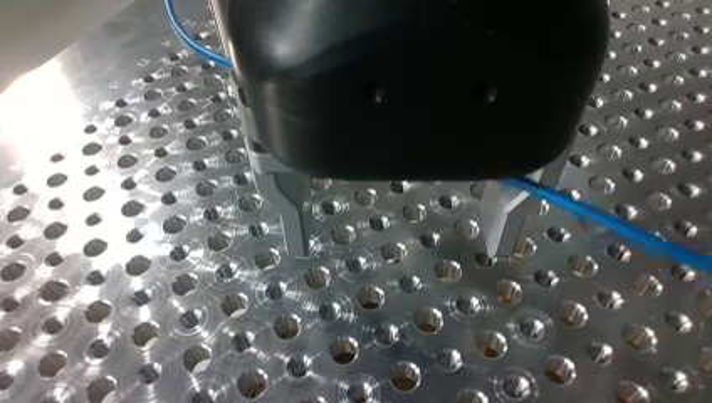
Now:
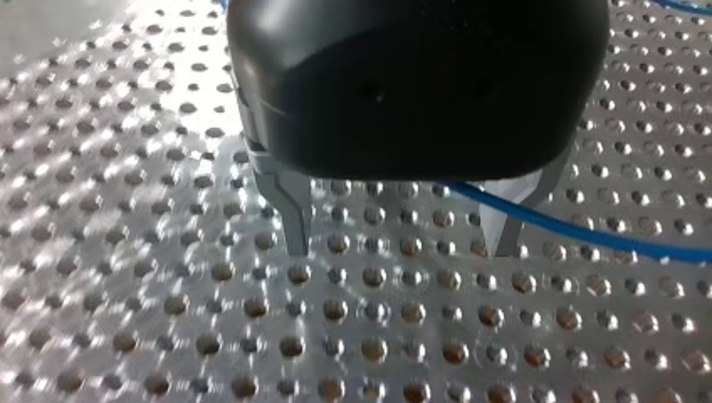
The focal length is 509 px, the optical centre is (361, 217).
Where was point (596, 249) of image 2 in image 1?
[688, 221]
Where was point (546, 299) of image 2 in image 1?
[678, 293]
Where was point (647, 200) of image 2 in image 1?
[698, 156]
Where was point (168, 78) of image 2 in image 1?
[132, 200]
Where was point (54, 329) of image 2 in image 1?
out of view
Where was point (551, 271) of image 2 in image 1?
[662, 261]
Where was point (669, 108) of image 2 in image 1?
[657, 64]
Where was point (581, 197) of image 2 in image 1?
[639, 174]
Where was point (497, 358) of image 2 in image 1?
[674, 381]
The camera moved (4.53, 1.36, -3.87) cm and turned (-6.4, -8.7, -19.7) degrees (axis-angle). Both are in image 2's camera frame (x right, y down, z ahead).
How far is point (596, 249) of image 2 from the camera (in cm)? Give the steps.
Same point in image 1: (688, 221)
Lens distortion: small
Without the rotation = (688, 221) rotated by (6.4, 8.7, 19.7) degrees = (792, 299)
Parallax in x = 792 - 596 = 196 px
Pixels from centre = 792 - 361 = 431 px
Depth = (focal length * move right - pixels from centre * move ahead) / parallax = (509 * 4.53 - 431 * (-3.87)) / 196 = (2305.77 - (-1667.97)) / 196 = 3973.74 / 196 = 20.3 cm
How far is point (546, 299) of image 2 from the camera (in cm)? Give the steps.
Same point in image 1: (678, 293)
Lens distortion: small
Without the rotation = (678, 293) rotated by (6.4, 8.7, 19.7) degrees = (746, 366)
Parallax in x = 746 - 546 = 200 px
Pixels from centre = 746 - 361 = 385 px
Depth = (focal length * move right - pixels from centre * move ahead) / parallax = (509 * 4.53 - 385 * (-3.87)) / 200 = (2305.77 - (-1489.95)) / 200 = 3795.72 / 200 = 19.0 cm
